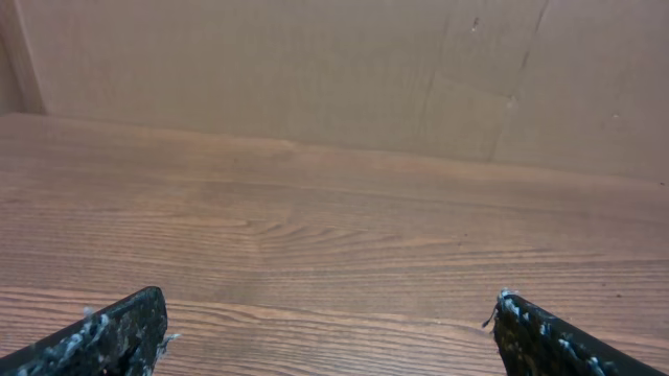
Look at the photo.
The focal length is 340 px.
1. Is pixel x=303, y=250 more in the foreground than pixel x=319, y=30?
yes
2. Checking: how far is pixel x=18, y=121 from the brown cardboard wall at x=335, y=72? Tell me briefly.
Close to 53.9 centimeters.
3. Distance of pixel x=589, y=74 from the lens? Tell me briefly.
Close to 56.5 centimeters.
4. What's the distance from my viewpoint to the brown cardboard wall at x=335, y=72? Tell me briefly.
The camera is 56.7 centimeters from the brown cardboard wall at x=335, y=72.
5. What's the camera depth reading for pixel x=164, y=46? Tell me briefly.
Maybe 54.9 centimeters.
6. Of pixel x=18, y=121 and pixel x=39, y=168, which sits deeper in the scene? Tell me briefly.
Pixel x=18, y=121, by depth.
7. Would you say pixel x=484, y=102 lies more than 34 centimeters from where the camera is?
yes
